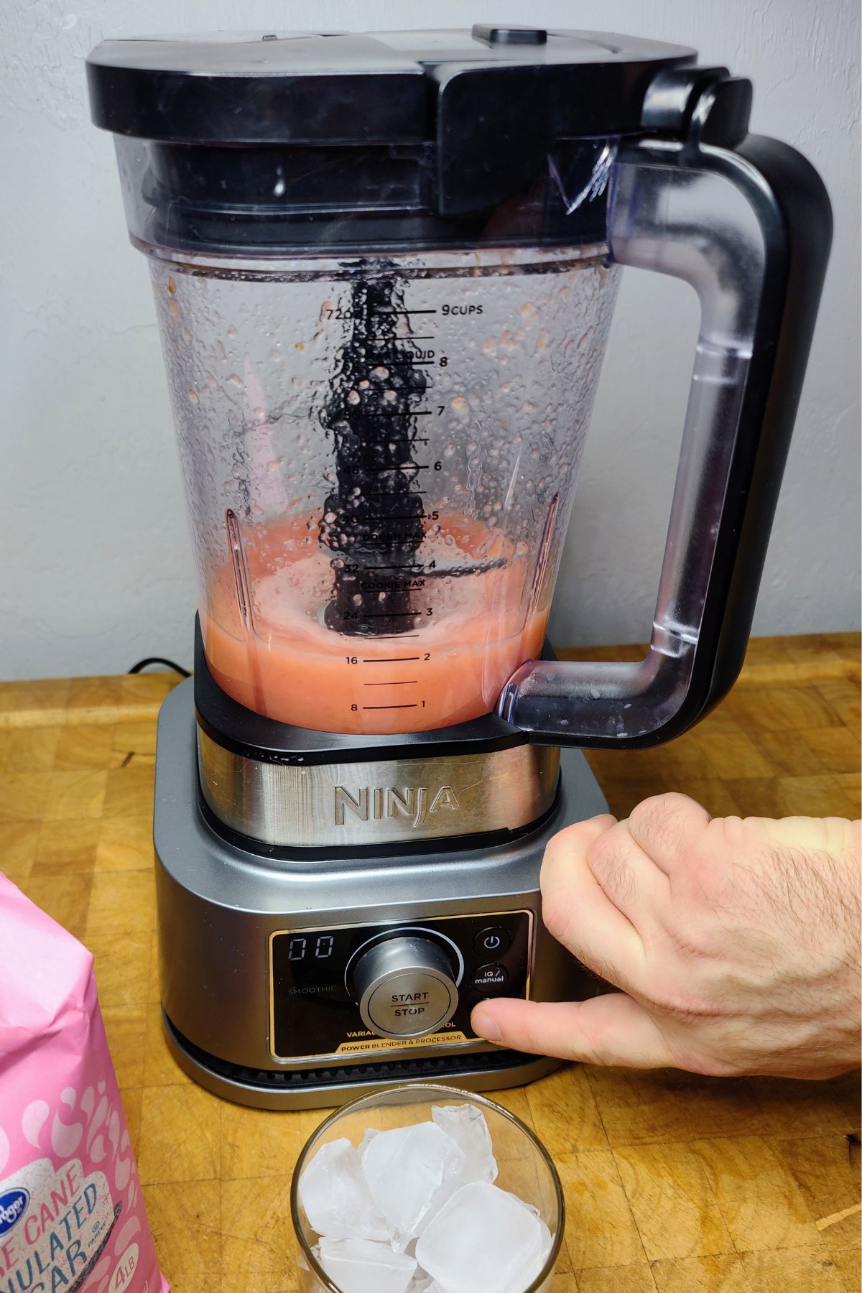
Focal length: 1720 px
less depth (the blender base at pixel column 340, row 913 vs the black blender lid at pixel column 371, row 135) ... black blender lid
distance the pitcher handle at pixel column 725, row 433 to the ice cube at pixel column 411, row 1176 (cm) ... 29.0
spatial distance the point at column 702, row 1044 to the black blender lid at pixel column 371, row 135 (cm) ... 33.5
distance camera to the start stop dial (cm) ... 64.4
